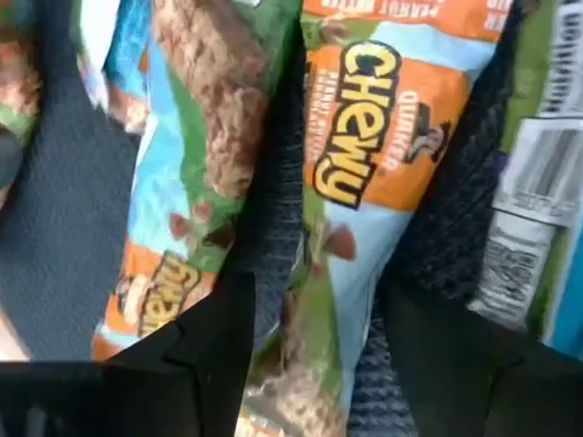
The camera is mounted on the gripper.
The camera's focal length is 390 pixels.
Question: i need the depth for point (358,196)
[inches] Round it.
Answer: about 3 in

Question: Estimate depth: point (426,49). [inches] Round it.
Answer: about 3 in

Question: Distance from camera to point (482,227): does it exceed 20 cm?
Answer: no

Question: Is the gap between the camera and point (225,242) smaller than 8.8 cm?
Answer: no

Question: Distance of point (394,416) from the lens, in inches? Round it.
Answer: about 5 in

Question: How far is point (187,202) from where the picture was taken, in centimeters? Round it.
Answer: about 11 cm

